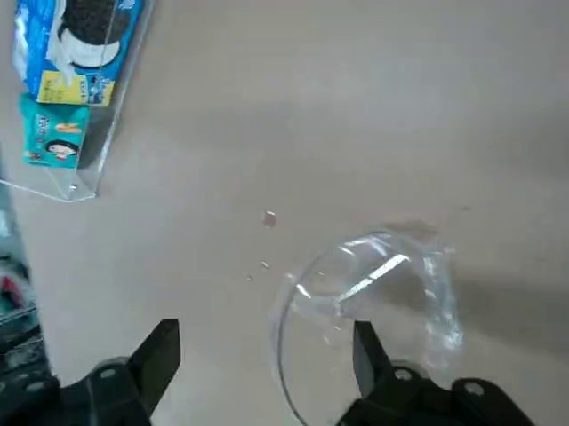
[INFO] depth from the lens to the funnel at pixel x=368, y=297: 23.6 centimetres
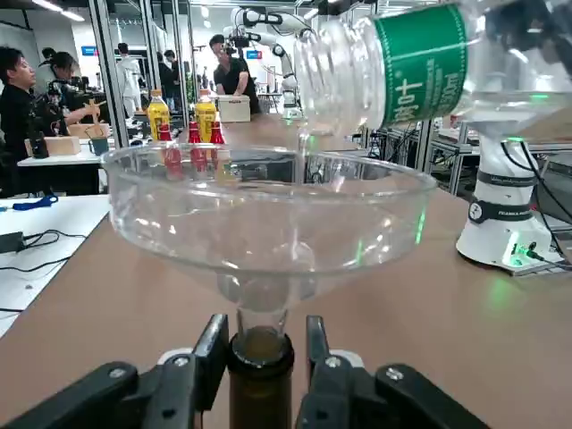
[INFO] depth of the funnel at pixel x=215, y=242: 10.0 centimetres
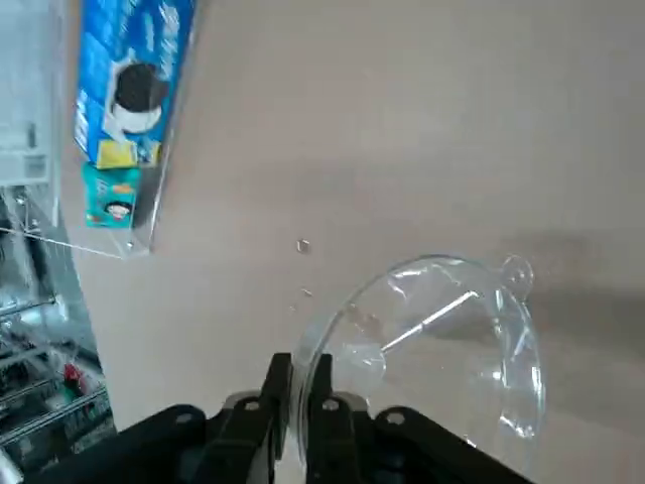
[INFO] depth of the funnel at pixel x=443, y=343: 20.2 centimetres
